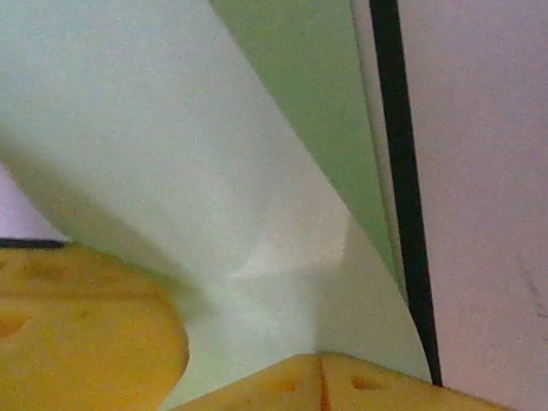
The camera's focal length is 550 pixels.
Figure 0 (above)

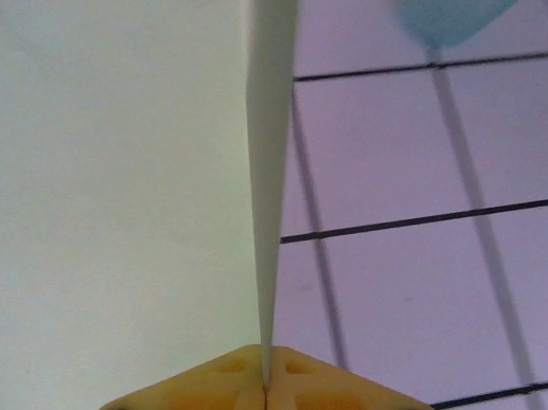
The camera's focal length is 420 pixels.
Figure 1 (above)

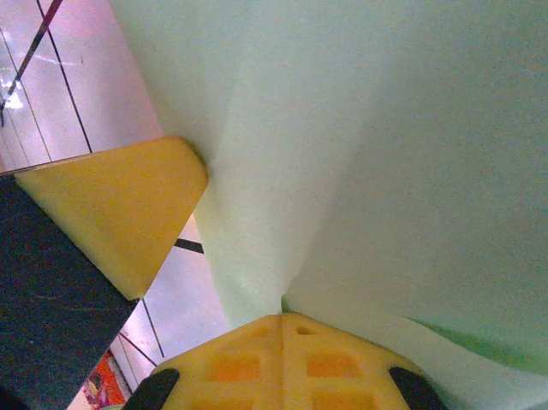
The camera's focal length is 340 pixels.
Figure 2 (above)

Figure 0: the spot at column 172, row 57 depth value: 9.0 cm
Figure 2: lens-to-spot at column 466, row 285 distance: 5.4 cm
